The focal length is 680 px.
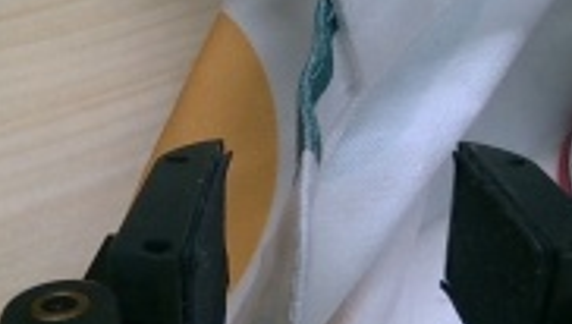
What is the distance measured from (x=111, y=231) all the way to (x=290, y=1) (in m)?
0.08

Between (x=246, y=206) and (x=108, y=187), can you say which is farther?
(x=108, y=187)

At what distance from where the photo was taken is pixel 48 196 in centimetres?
19.4

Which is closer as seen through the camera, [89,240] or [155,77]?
[89,240]

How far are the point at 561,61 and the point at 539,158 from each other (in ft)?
0.12

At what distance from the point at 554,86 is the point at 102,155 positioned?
144mm

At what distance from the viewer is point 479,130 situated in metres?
0.21

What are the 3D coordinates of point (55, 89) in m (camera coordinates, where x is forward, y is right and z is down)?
(0.207, -0.069, -0.022)

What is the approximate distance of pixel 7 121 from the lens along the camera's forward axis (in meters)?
0.20

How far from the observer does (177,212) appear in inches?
3.39

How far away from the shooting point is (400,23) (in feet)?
0.46

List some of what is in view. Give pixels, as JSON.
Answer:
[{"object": "hem", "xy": [306, 231]}]

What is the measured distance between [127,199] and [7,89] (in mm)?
51

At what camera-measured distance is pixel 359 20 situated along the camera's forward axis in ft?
0.42

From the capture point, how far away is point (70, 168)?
0.648 feet

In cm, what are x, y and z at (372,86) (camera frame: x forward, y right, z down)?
(15.2, 1.9, -1.7)

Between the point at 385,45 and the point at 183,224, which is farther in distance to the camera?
the point at 385,45

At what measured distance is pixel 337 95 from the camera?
0.436 feet
